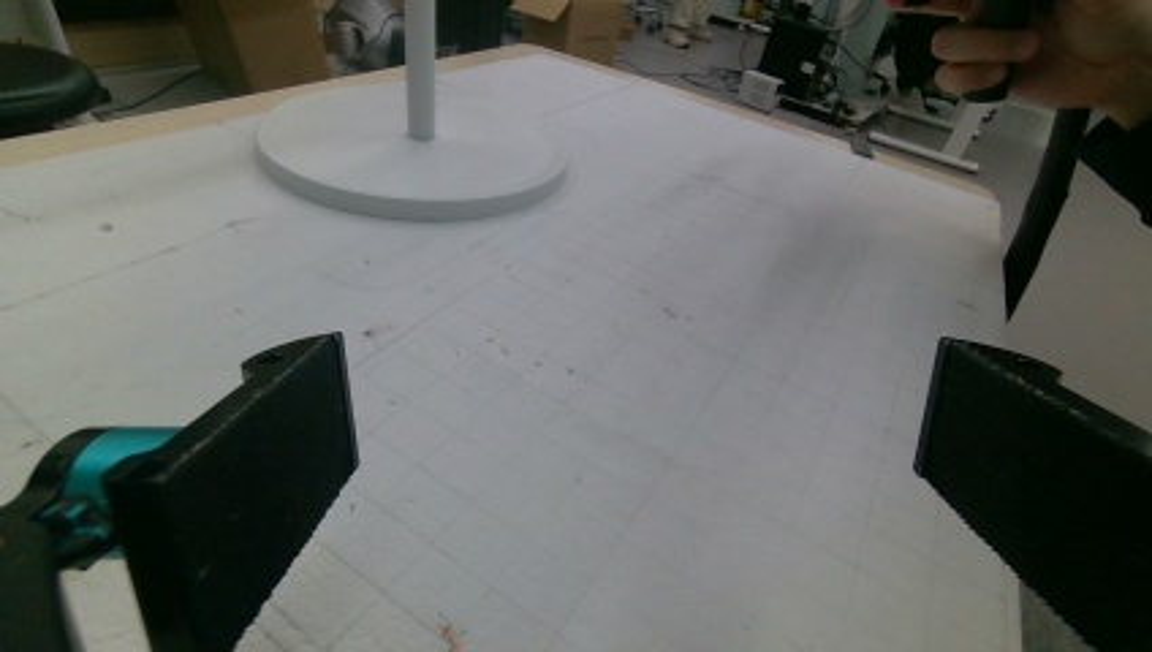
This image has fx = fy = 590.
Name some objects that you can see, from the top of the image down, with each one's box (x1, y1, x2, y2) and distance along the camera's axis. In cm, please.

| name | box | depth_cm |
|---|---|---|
| cardboard box | [177, 0, 331, 92] | 186.6 |
| cardboard box | [62, 19, 198, 68] | 213.1 |
| white round stand | [258, 84, 568, 220] | 37.7 |

